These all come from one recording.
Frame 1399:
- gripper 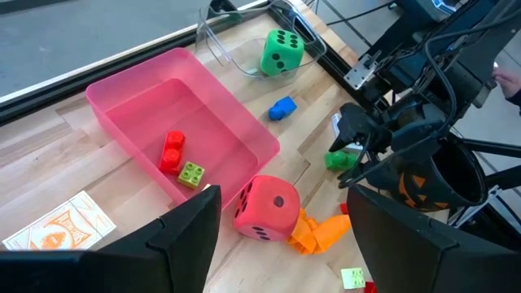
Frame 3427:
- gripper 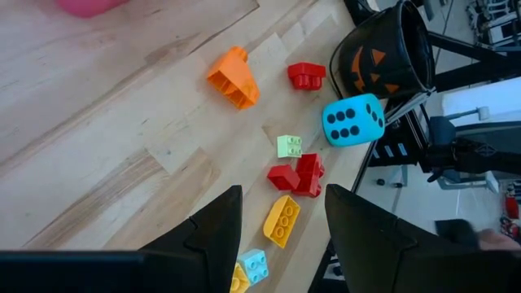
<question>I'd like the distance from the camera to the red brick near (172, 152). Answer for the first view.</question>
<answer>Depth: 40.1 cm.</answer>
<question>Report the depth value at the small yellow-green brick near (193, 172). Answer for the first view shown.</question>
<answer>It's 41.5 cm away.</answer>
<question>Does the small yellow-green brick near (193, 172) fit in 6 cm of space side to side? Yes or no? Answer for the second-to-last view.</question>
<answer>yes</answer>
